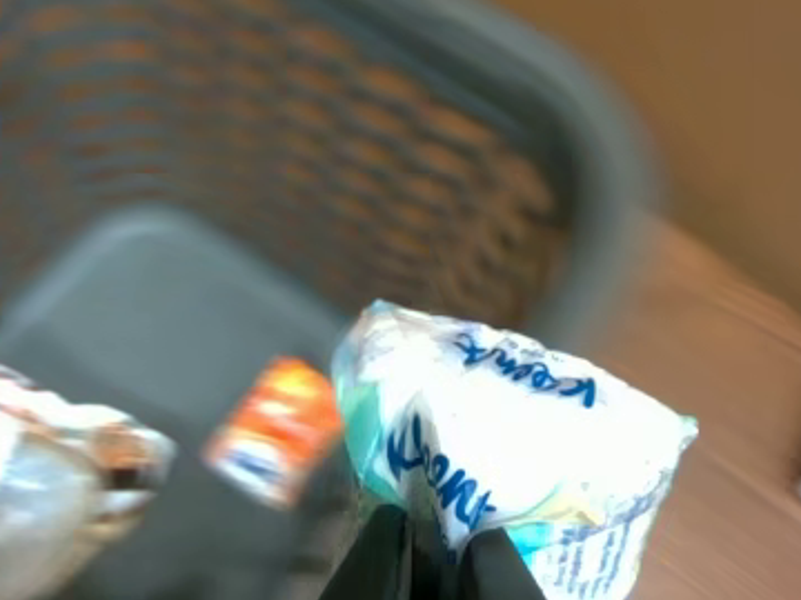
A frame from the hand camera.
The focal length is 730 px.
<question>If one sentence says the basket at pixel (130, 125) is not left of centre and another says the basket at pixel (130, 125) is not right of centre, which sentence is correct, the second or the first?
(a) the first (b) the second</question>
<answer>b</answer>
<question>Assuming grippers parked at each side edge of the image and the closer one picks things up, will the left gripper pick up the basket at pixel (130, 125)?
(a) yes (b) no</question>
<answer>a</answer>
